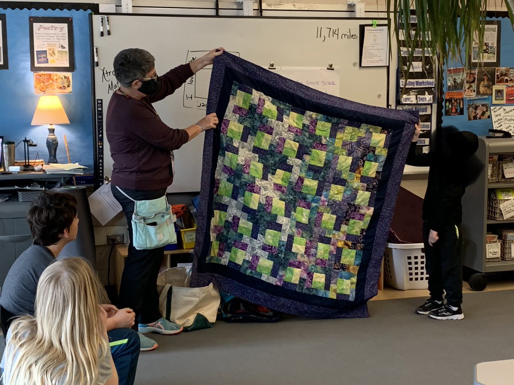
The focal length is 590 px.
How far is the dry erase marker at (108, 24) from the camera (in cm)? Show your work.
Opposite edges: (106, 15), (109, 35)
Actual size across the line of sight ~ 11.6 cm
Size in pixels = sqrt((109 - 106)**2 + (35 - 15)**2) = 20 px
Depth = focal length * actual size / size in pixels = 590 * 11.6 / 20 = 342.2 cm
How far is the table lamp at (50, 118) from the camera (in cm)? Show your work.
Opposite edges: (41, 95), (56, 163)
Actual size across the line of sight ~ 39.6 cm
Size in pixels = sqrt((56 - 41)**2 + (163 - 95)**2) = 70 px
Depth = focal length * actual size / size in pixels = 590 * 39.6 / 70 = 333.8 cm
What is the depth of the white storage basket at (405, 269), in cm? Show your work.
Opposite edges: (405, 243), (405, 290)
Actual size across the line of sight ~ 30.1 cm
Size in pixels = 290 - 243 = 47 px
Depth = focal length * actual size / size in pixels = 590 * 30.1 / 47 = 377.9 cm
